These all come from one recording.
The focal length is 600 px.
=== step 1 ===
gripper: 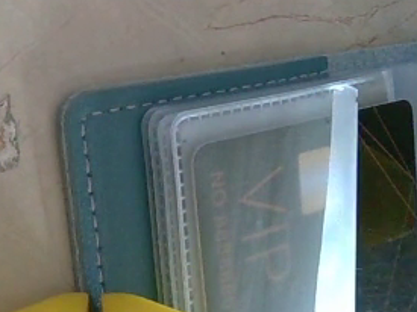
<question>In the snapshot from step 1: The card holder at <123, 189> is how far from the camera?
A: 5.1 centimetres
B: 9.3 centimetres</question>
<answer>B</answer>
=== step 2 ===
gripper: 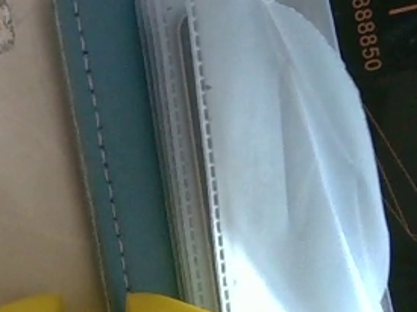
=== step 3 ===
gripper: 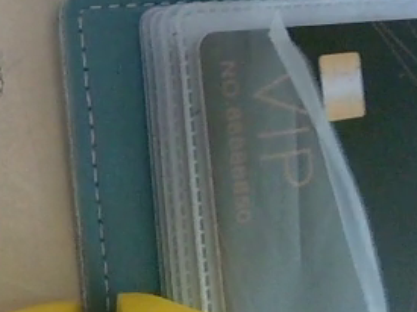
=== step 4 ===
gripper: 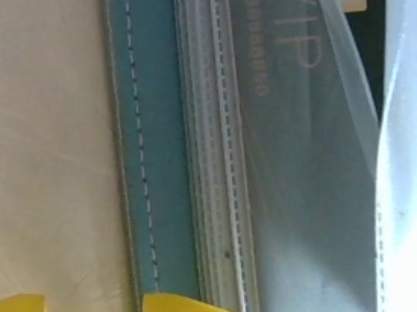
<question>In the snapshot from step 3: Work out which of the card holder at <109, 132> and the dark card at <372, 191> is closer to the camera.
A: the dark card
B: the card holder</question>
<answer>B</answer>
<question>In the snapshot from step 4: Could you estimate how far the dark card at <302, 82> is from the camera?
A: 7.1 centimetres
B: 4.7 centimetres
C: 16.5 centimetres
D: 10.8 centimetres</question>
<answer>D</answer>
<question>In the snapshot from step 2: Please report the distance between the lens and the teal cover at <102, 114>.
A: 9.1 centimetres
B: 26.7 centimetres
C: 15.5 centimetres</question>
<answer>A</answer>
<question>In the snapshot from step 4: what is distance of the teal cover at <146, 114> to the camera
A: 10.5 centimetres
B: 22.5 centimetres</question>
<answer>A</answer>
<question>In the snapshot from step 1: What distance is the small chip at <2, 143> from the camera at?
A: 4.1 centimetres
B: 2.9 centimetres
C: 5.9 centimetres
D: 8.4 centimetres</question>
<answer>D</answer>
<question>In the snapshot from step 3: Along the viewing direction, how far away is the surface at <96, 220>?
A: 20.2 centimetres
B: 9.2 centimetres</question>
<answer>B</answer>
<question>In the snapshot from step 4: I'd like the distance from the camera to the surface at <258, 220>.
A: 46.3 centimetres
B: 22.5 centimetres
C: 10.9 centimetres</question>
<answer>C</answer>
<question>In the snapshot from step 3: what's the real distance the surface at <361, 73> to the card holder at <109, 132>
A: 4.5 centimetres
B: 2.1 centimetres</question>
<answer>A</answer>
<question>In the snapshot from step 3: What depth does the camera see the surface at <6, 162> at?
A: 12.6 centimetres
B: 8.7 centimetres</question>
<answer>B</answer>
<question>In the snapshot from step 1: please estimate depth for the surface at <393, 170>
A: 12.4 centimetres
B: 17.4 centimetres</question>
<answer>A</answer>
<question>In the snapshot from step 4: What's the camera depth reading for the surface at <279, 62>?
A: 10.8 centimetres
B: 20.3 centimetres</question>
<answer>A</answer>
